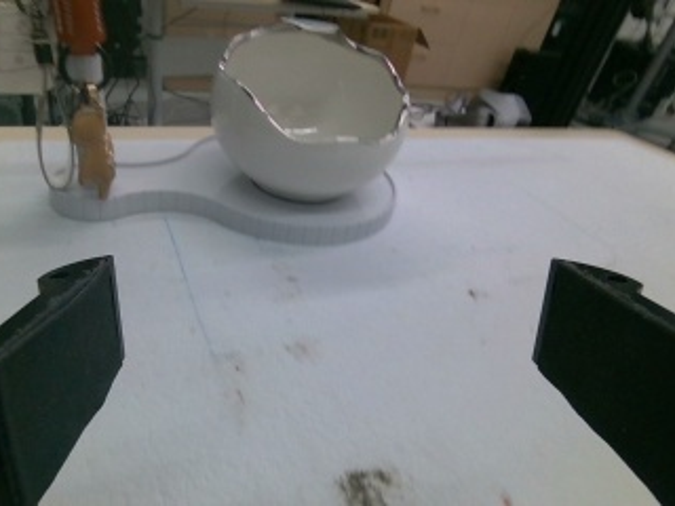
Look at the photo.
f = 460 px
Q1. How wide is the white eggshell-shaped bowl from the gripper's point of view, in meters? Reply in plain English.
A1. Just about 0.126 m.

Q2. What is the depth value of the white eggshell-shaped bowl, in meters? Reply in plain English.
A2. It's about 0.358 m away.

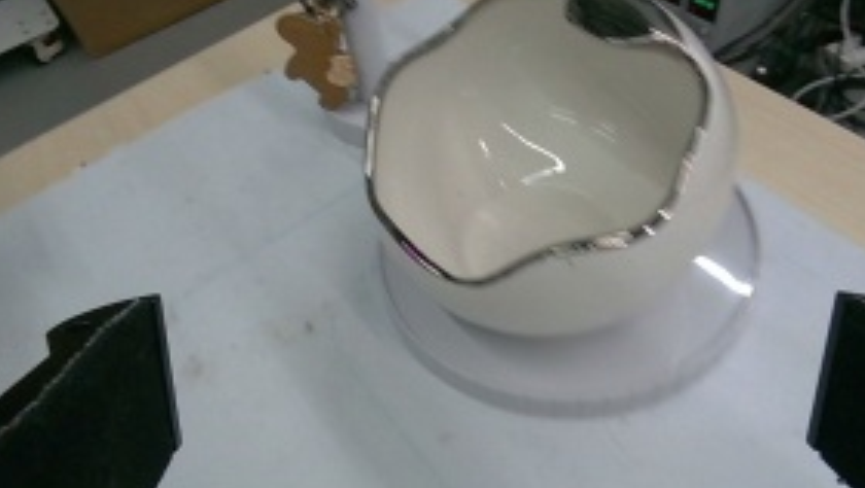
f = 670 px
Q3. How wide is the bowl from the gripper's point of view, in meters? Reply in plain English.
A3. Just about 0.119 m.

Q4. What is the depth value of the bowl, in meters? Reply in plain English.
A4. It's about 0.287 m away.

